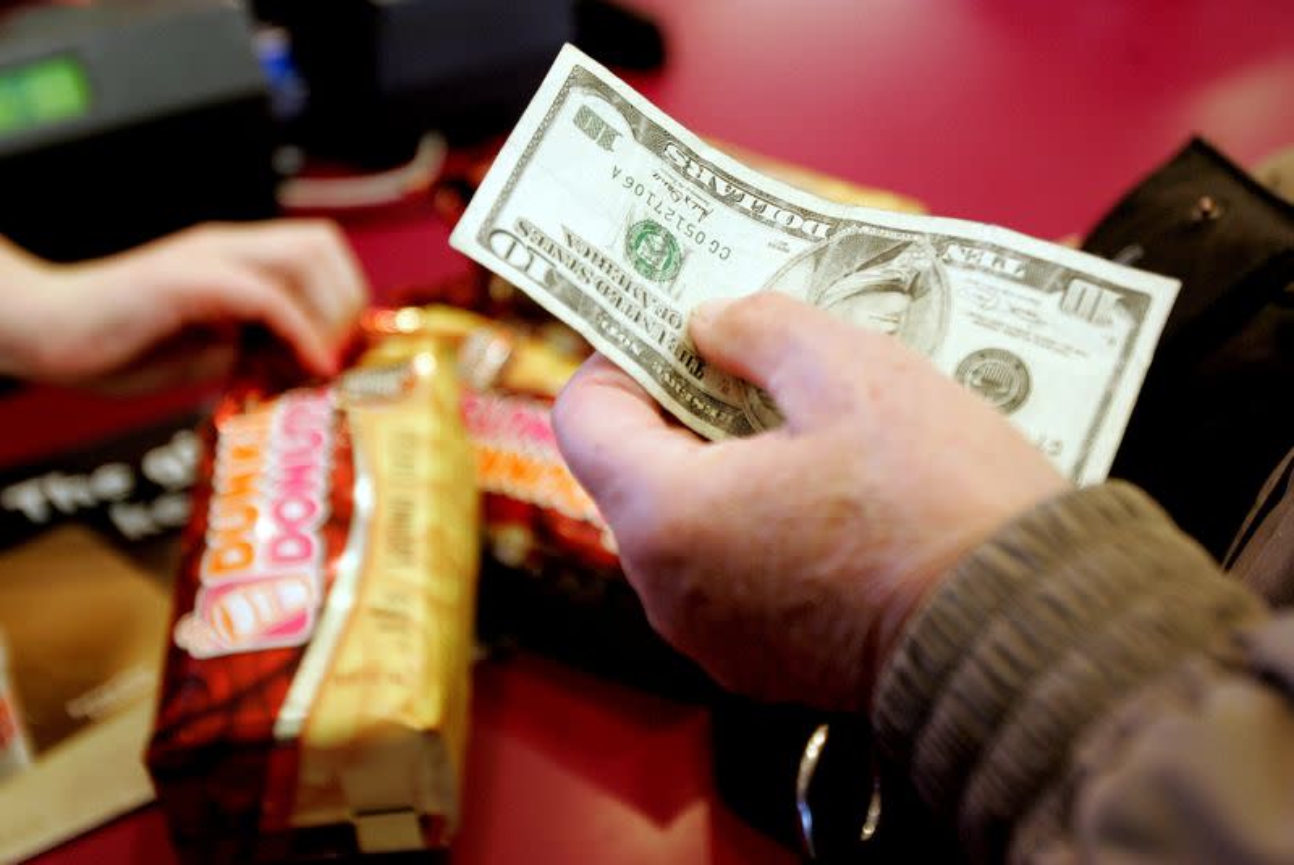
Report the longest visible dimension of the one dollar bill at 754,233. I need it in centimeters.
It measures roughly 14.3 centimeters.
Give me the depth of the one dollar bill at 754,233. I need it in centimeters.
34.9 centimeters, roughly.
